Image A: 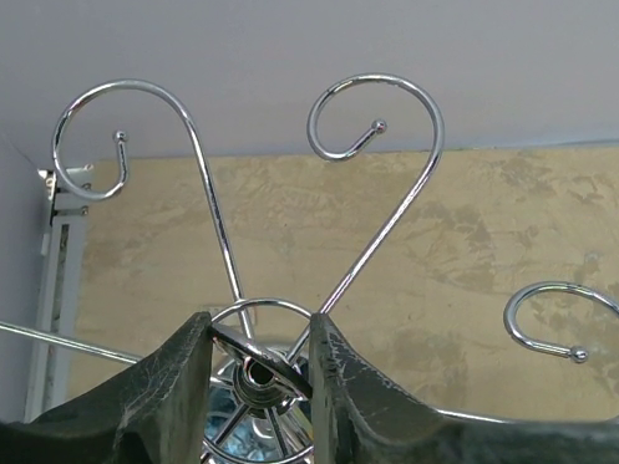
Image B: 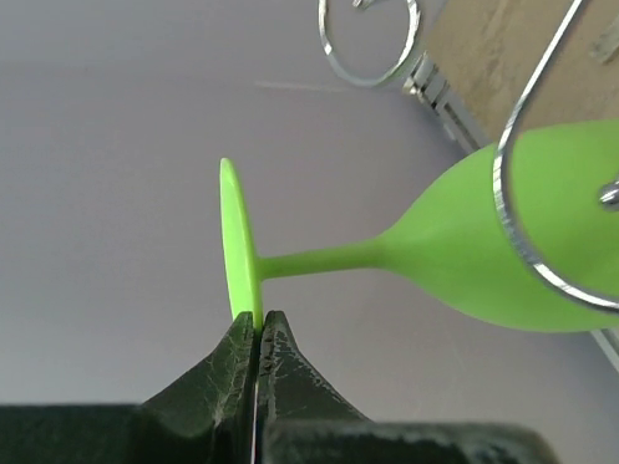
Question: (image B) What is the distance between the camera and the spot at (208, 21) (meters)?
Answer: 0.489 metres

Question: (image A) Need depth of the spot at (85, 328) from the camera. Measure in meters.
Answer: 0.480 metres

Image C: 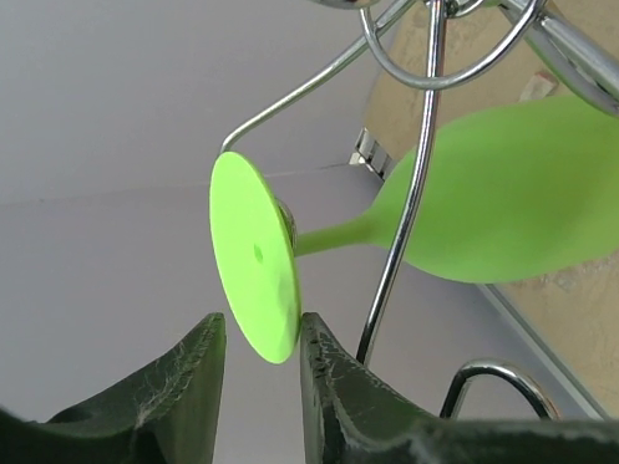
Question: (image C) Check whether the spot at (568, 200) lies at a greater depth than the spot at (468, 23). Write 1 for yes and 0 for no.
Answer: 0

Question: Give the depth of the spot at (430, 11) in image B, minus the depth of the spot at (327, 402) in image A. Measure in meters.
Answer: 0.497 metres

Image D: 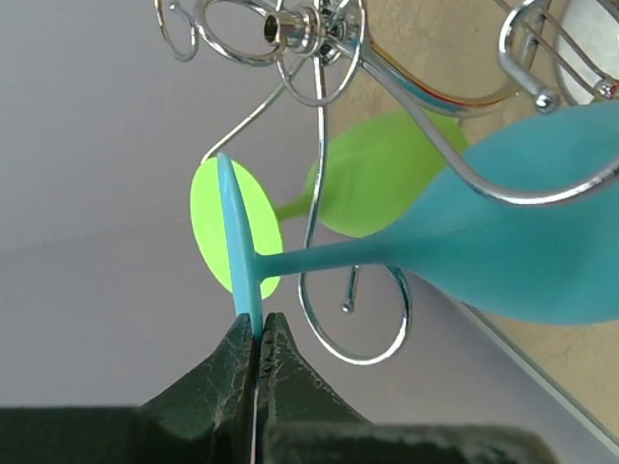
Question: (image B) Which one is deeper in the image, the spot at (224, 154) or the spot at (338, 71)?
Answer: The spot at (338, 71)

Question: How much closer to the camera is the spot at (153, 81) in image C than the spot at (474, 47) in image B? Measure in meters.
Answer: 0.071 metres

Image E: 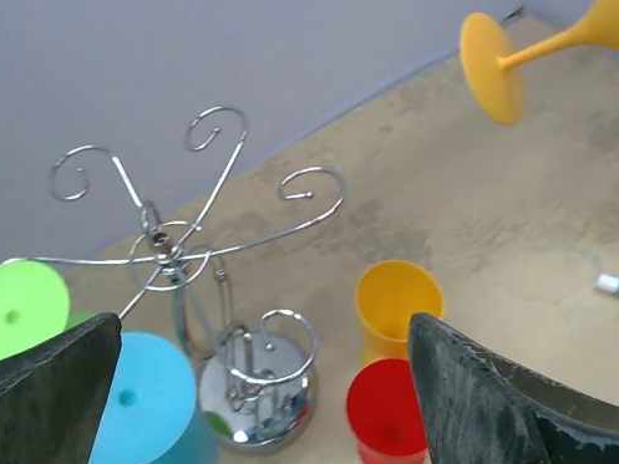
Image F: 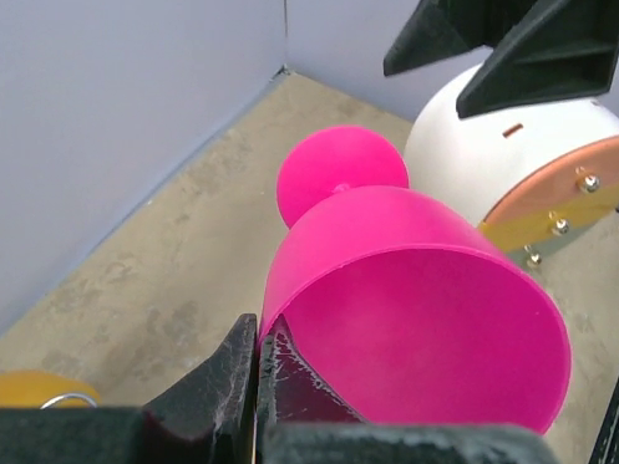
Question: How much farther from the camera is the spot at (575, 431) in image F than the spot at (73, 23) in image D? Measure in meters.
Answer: 0.136 metres

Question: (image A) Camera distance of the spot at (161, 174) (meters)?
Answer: 0.556 metres

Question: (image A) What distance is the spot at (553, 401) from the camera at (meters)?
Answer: 0.478 metres

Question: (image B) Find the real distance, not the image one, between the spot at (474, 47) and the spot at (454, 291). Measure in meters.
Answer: 0.457 metres

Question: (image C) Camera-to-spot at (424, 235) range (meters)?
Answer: 0.195 metres

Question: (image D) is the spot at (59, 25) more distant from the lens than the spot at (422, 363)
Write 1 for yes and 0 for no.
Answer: 0

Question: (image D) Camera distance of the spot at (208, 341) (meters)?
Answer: 0.512 metres

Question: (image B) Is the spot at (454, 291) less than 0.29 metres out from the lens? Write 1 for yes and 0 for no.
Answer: 1

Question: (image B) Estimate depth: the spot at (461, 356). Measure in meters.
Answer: 0.433 metres

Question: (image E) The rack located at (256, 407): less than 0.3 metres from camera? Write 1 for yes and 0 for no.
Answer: 0

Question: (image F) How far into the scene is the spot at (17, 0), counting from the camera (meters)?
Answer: 0.499 metres

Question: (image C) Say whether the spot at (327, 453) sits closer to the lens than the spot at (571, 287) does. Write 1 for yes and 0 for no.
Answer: 1

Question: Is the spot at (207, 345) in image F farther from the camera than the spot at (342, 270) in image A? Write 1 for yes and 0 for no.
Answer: 1

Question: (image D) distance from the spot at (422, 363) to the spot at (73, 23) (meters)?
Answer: 0.503 metres

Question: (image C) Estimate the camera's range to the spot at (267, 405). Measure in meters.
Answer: 0.411 metres

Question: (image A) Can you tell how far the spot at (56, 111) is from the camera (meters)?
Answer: 0.479 metres

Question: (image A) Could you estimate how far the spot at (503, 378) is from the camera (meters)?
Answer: 0.485 metres

